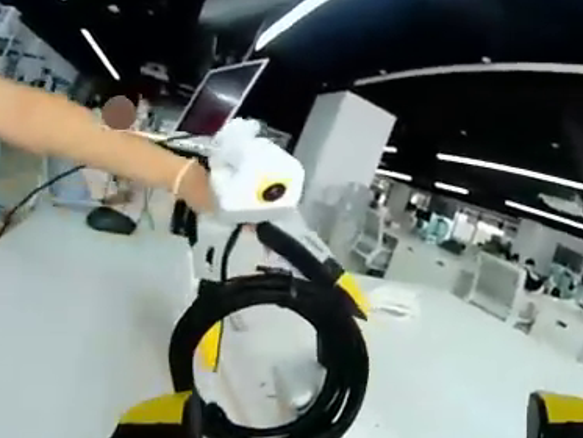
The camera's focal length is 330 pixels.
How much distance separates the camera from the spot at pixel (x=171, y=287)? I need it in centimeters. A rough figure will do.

42 centimeters

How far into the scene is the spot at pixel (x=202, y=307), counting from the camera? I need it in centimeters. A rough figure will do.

13 centimeters

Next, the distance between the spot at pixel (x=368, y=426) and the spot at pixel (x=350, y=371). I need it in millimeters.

89 millimeters

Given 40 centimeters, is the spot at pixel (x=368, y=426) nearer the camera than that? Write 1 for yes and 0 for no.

1

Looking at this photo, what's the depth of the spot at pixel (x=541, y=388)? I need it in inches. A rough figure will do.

14 inches

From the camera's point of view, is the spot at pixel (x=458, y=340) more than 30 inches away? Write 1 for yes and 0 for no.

0

